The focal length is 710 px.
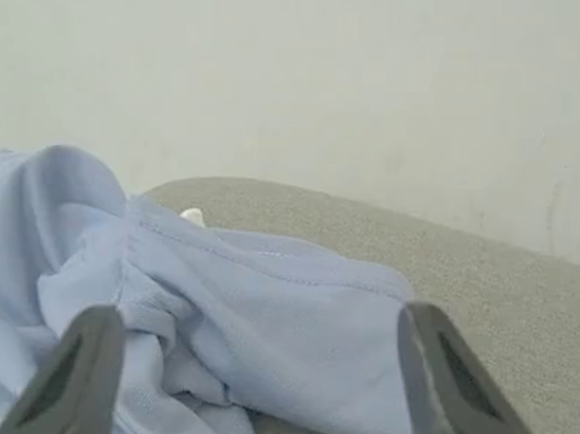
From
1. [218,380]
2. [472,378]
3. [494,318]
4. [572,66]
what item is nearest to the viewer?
[472,378]

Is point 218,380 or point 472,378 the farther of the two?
point 218,380

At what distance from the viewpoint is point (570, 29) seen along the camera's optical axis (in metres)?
0.56

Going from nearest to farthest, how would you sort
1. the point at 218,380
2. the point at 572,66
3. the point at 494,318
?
1. the point at 218,380
2. the point at 494,318
3. the point at 572,66

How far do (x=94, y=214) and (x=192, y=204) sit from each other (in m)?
0.14

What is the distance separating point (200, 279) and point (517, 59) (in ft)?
1.34

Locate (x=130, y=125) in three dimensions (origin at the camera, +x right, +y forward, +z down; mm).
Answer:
(-179, 793, -99)

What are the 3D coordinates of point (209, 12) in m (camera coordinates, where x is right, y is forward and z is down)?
(-0.079, 0.692, -0.196)

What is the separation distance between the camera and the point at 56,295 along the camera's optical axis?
31.5 cm

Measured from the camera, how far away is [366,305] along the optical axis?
0.31 m

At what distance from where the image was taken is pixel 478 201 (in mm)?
653

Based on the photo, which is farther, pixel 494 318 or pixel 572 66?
pixel 572 66

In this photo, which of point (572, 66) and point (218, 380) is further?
point (572, 66)

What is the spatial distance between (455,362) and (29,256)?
308mm

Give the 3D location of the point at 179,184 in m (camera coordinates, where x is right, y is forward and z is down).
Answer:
(-0.087, 0.554, -0.023)

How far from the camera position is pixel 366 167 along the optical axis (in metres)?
0.69

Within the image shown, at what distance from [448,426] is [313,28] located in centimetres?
60.4

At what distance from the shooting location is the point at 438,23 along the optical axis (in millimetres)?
603

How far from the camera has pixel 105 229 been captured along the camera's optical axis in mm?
331

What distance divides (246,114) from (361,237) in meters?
0.29

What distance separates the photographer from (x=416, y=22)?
61.0 centimetres

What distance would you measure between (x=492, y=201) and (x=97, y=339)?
591 mm

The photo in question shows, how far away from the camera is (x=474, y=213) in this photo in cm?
65.9
